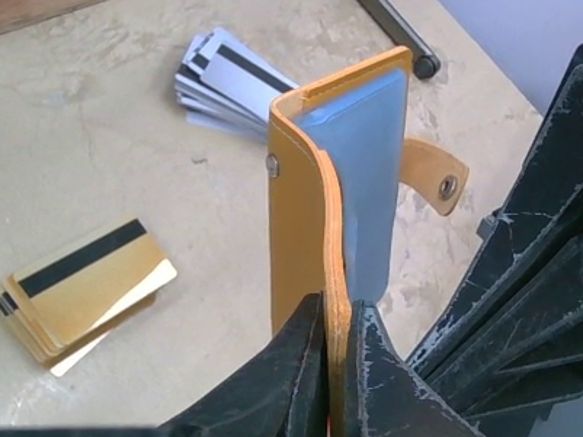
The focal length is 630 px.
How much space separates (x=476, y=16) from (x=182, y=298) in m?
0.556

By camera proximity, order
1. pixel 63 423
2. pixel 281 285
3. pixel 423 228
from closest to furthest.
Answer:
pixel 281 285 → pixel 63 423 → pixel 423 228

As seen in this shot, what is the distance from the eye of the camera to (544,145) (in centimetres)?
16.7

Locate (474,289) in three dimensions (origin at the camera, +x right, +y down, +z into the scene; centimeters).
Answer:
(5.2, 2.0, 17.3)

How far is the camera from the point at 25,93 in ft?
1.586

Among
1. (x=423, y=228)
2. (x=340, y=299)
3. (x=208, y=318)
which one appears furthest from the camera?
(x=423, y=228)

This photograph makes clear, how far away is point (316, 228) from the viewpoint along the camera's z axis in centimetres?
14.3

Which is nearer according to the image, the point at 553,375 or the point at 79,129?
the point at 553,375

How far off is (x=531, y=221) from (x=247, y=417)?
11.7cm

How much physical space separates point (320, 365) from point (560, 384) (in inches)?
5.00

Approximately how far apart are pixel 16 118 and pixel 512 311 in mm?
411

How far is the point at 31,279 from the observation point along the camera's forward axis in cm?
39.9

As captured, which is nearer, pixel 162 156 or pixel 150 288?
pixel 150 288

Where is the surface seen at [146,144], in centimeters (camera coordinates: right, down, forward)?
(-11.2, -5.8, 50.8)

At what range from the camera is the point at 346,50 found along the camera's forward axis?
65.9 cm

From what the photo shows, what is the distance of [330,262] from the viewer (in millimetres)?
125

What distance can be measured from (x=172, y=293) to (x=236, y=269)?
54 mm

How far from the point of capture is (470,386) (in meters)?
0.172

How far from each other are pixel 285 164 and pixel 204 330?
1.072ft

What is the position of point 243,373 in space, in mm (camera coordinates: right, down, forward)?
(-7, 24, 97)

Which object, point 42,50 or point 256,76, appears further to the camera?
point 256,76

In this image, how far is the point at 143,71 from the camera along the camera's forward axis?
0.536 meters

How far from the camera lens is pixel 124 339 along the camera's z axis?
43.9cm
